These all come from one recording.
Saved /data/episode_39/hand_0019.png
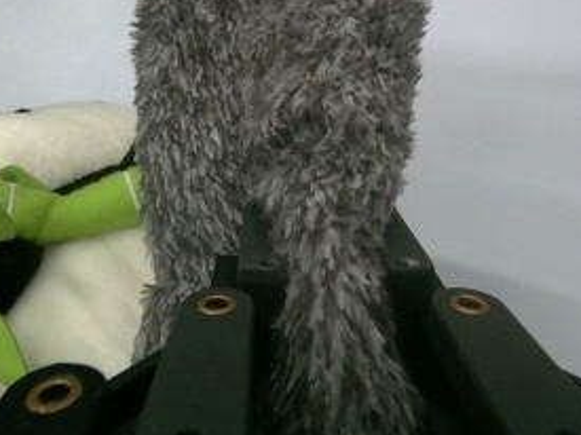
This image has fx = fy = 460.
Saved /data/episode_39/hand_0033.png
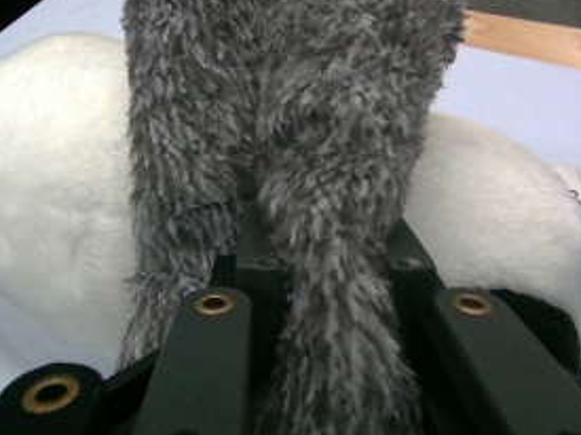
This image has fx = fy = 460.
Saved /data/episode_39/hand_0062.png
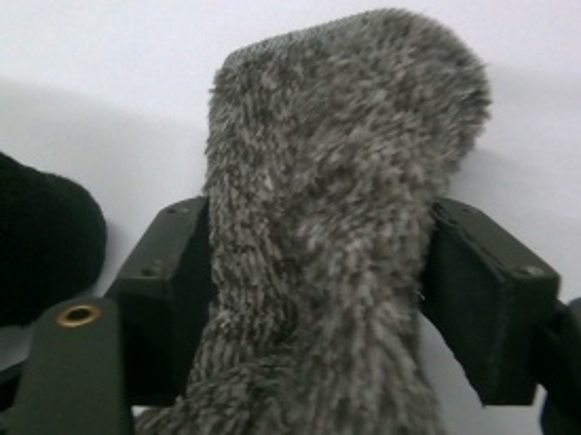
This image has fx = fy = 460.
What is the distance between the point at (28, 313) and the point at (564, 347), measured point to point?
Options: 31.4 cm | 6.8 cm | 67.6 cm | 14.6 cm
14.6 cm
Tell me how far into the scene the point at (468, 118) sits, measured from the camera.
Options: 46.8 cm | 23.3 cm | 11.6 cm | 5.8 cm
11.6 cm
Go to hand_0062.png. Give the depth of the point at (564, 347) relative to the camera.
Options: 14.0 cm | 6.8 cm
6.8 cm
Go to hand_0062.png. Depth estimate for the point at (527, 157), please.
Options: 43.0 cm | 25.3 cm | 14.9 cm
14.9 cm
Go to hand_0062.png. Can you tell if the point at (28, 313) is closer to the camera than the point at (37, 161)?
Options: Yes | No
Yes
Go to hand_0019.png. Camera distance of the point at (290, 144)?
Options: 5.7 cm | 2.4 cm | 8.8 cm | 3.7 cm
8.8 cm
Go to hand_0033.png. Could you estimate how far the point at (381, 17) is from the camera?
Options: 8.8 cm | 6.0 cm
8.8 cm
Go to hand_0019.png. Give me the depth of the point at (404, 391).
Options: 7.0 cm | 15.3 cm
7.0 cm
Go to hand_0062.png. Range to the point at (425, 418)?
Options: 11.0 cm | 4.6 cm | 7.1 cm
7.1 cm
